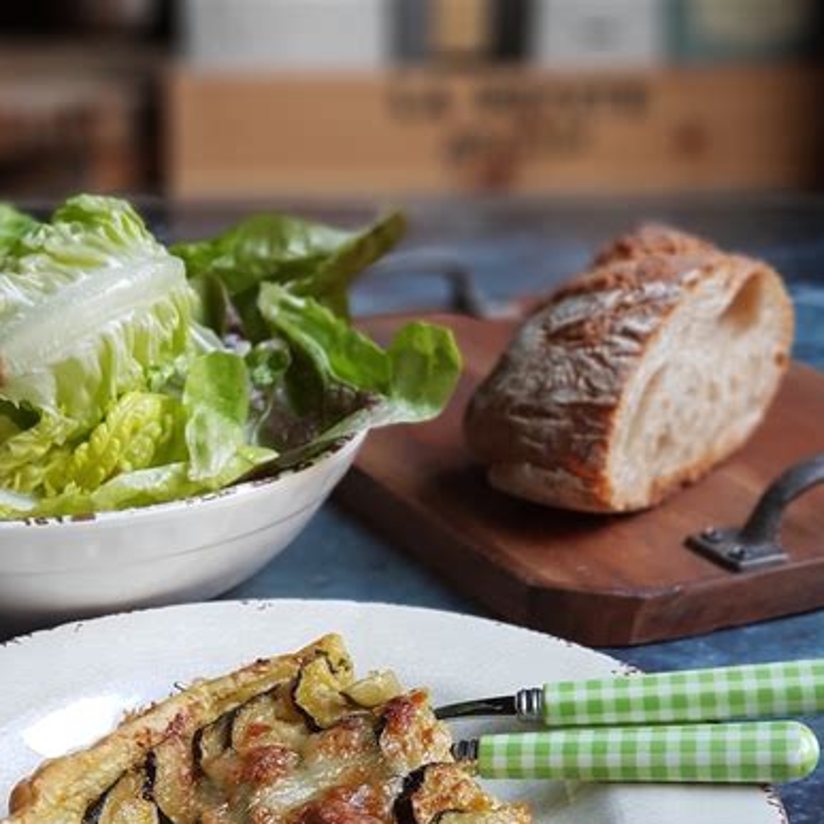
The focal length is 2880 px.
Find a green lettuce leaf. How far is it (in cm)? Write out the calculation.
Pixel: (79, 324)
Opposite edges: (3, 475), (135, 211)
Span in pixels = √((135 - 3)² + (475 - 211)²) = 295 px
Actual span ≈ 9.6 cm
Depth = focal length · actual span / span in pixels = 2880 · 9.6 / 295 = 93.7 cm
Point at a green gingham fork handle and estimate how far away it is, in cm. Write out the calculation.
Pixel: (654, 752)
Opposite edges: (458, 752), (816, 748)
Span in pixels = √((816 - 458)² + (752 - 748)²) = 358 px
Actual span ≈ 9.8 cm
Depth = focal length · actual span / span in pixels = 2880 · 9.8 / 358 = 78.8 cm
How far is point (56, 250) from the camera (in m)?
0.944
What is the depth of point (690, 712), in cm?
80.9
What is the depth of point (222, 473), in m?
0.940
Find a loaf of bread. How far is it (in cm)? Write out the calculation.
Pixel: (633, 375)
Opposite edges: (488, 473), (778, 277)
Span in pixels = √((778 - 488)² + (473 - 277)²) = 350 px
Actual span ≈ 13.0 cm
Depth = focal length · actual span / span in pixels = 2880 · 13.0 / 350 = 107.0 cm
